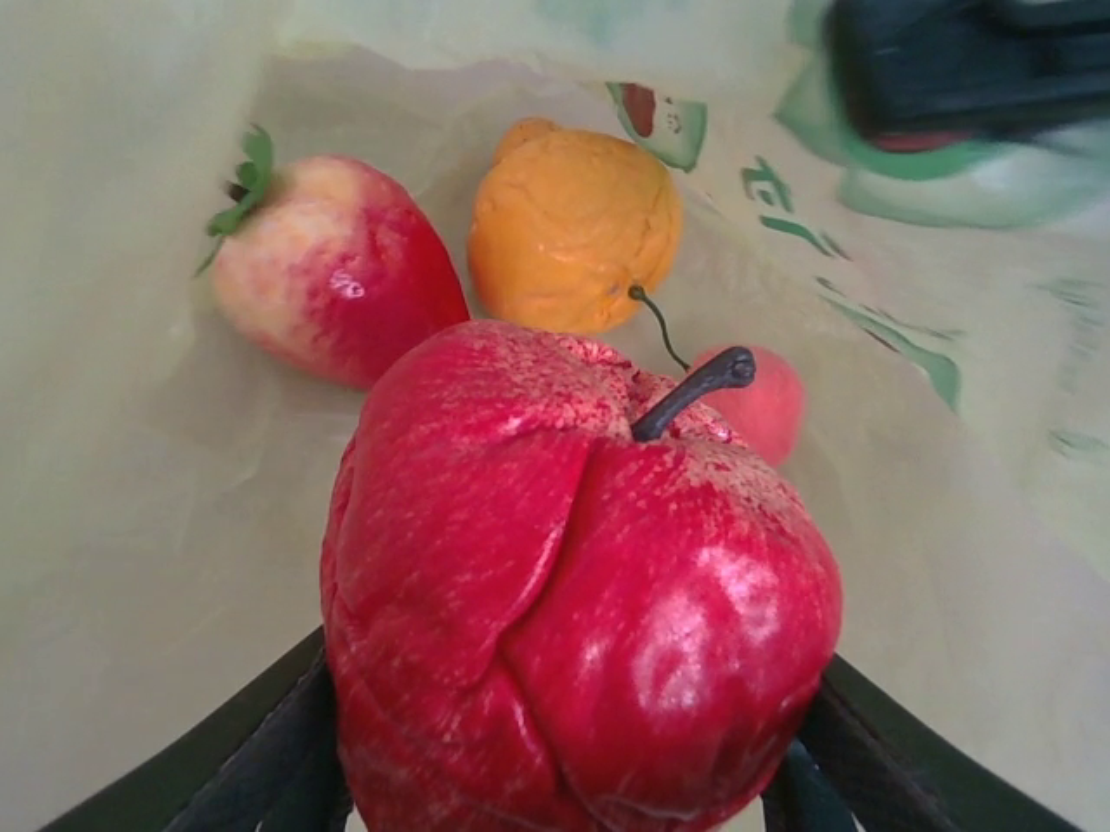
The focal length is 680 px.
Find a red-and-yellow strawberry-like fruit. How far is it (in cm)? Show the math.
Position in the image: (330, 267)
Endpoints: (302, 369), (379, 172)
Size in pixels = sqrt((379 - 302)^2 + (369 - 172)^2) = 212 px
Physical size: about 5.4 cm
Distance from the camera = focal length * physical size / size in pixels = 680 * 5.4 / 212 = 17.3 cm
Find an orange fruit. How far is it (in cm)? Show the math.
Position in the image: (576, 221)
Endpoints: (472, 206), (674, 257)
Size in pixels = sqrt((674 - 472)^2 + (257 - 206)^2) = 208 px
Physical size: about 6.0 cm
Distance from the camera = focal length * physical size / size in pixels = 680 * 6.0 / 208 = 19.6 cm
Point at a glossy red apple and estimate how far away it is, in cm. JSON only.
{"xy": [573, 591], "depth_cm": 6.6}
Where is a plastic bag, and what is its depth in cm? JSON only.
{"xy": [122, 519], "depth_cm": 17.2}
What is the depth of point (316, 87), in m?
0.250
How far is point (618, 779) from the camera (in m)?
0.064
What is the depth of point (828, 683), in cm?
7.5
